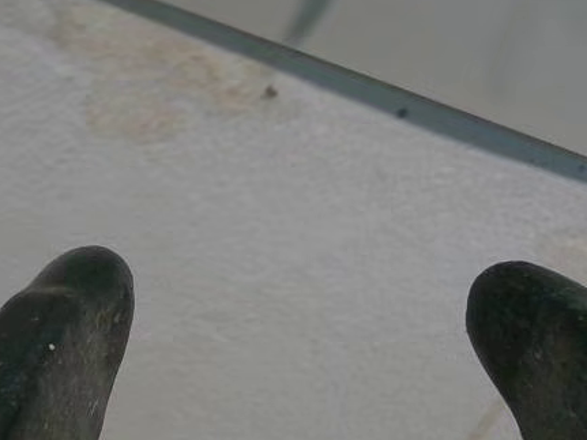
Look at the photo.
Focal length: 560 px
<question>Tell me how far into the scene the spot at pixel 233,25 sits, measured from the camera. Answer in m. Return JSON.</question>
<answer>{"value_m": 0.18}</answer>
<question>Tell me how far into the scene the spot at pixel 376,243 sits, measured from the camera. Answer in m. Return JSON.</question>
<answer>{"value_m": 0.23}</answer>
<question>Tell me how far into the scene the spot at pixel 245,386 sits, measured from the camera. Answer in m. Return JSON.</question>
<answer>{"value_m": 0.26}</answer>
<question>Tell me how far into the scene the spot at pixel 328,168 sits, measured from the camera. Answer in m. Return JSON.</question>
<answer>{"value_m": 0.21}</answer>
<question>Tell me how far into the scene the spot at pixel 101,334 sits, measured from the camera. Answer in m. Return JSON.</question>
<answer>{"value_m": 0.08}</answer>
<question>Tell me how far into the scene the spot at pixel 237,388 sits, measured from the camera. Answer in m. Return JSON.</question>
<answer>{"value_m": 0.26}</answer>
